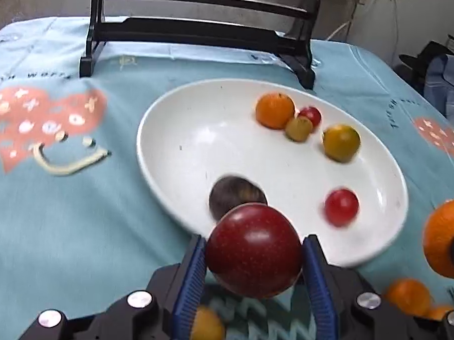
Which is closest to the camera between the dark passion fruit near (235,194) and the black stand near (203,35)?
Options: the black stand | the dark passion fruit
the dark passion fruit
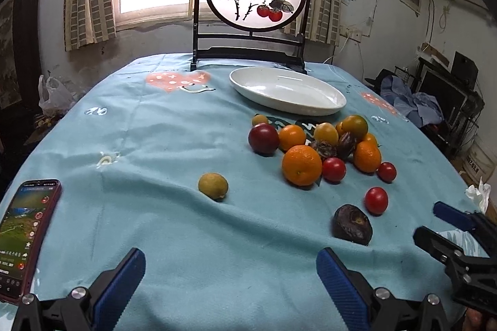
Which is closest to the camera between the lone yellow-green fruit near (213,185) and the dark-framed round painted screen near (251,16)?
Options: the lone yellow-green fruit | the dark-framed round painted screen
the lone yellow-green fruit
